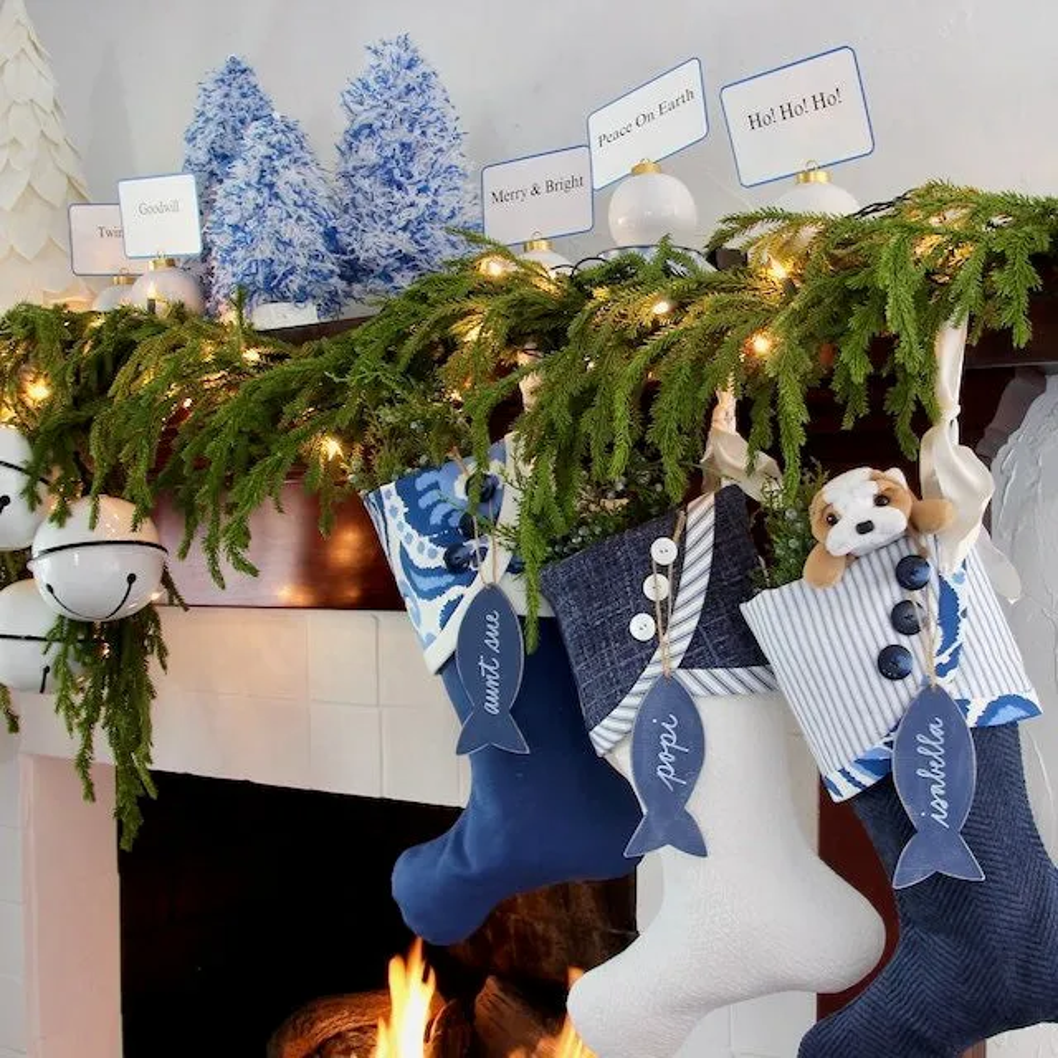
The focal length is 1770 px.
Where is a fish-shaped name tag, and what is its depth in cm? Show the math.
Position in the image: (934, 789)
Edge pixels: (933, 688), (938, 873)
Size in the image = sqrt((938 - 933)**2 + (873 - 688)**2) = 185 px
Actual size ~ 14.3 cm
Distance from the camera = focal length * actual size / size in the image = 1770 * 14.3 / 185 = 136.8 cm
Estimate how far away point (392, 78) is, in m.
1.917
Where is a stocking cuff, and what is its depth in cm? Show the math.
Position in the image: (855, 645)
Edge pixels: (776, 668), (1017, 648)
Size in the image = sqrt((1017 - 776)**2 + (668 - 648)**2) = 242 px
Actual size ~ 19.2 cm
Distance from the camera = focal length * actual size / size in the image = 1770 * 19.2 / 242 = 140.4 cm
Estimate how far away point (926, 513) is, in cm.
137.2
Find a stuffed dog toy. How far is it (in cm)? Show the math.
Position in the image: (865, 519)
Edge pixels: (805, 562), (946, 500)
Size in the image = sqrt((946 - 805)**2 + (562 - 500)**2) = 154 px
Actual size ~ 11.9 cm
Distance from the camera = focal length * actual size / size in the image = 1770 * 11.9 / 154 = 136.8 cm
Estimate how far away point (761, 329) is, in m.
1.445
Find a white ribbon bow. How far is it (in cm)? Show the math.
Position in the image: (959, 475)
Edge pixels: (939, 333), (1002, 594)
Size in the image = sqrt((1002 - 939)**2 + (594 - 333)**2) = 268 px
Actual size ~ 21.1 cm
Distance from the camera = focal length * actual size / size in the image = 1770 * 21.1 / 268 = 139.4 cm
